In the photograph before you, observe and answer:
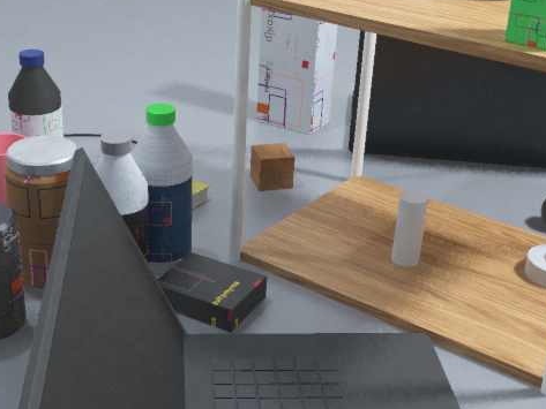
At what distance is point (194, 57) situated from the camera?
1640mm

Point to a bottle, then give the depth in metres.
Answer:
(165, 187), 0.937 metres

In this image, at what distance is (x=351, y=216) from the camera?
3.616 feet

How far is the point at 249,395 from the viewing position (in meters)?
0.79

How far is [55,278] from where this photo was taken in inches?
23.15

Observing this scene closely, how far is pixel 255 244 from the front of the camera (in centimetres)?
102.9

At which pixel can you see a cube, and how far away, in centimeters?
[271, 166], 116.2 centimeters

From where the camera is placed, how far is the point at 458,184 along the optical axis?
121.9cm

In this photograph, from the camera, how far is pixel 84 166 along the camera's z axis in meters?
0.76

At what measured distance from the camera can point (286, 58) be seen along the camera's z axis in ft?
4.31

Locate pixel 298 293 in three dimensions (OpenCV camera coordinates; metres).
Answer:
(0.026, 0.093, 0.967)

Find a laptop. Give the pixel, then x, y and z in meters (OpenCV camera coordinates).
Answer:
[477, 110], at (0.262, -0.122, 1.212)

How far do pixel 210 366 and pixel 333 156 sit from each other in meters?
0.52

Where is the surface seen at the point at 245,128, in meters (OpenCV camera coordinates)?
(-0.029, -0.078, 0.948)
